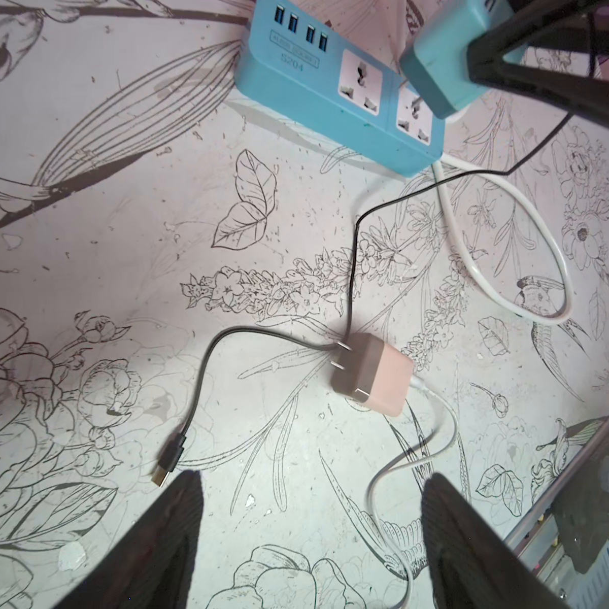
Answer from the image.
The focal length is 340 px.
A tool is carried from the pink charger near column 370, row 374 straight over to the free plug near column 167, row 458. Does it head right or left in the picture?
left

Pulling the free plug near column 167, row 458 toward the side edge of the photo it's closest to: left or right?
left

